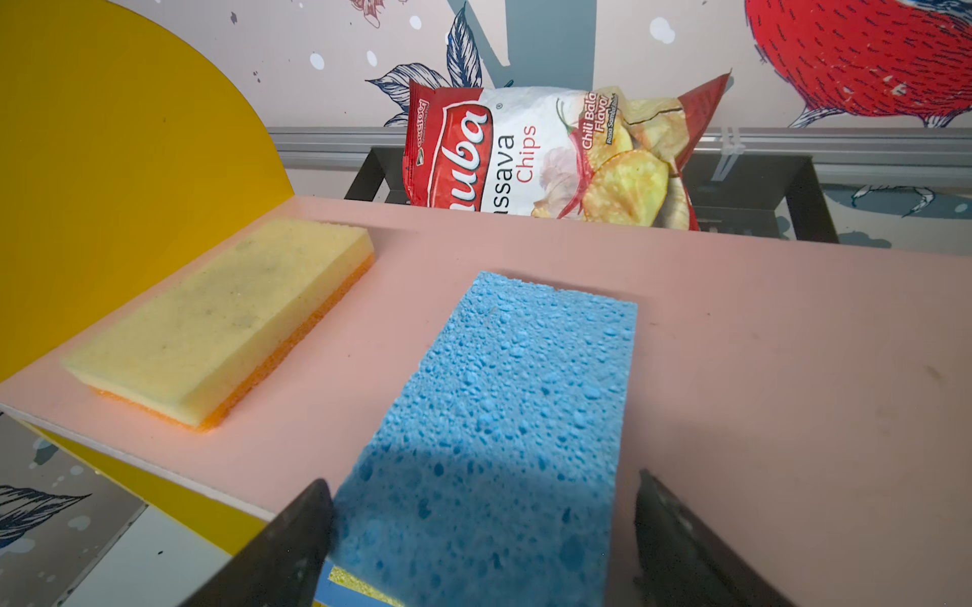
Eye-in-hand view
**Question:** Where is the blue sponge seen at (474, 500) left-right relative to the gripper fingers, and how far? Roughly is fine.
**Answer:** 3 mm left.

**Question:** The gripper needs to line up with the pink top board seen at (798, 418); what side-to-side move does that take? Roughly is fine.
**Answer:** 111 mm right.

